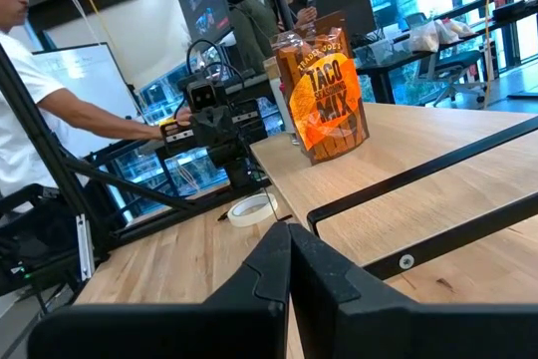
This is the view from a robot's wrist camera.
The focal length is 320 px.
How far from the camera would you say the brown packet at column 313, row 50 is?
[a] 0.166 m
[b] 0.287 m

[b]

